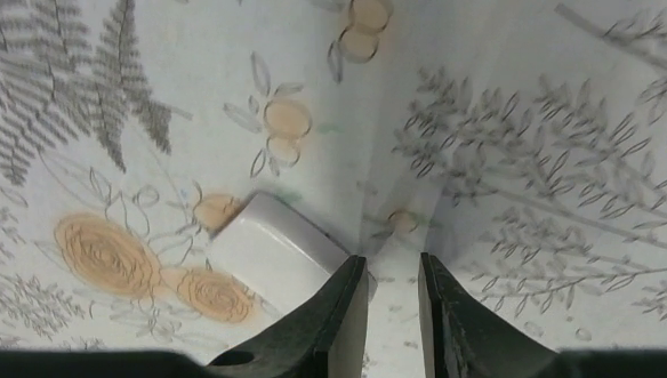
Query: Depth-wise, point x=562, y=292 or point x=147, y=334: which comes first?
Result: point x=562, y=292
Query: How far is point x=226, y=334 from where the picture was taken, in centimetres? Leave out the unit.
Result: 19.5
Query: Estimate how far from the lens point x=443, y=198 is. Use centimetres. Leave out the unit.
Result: 13.3
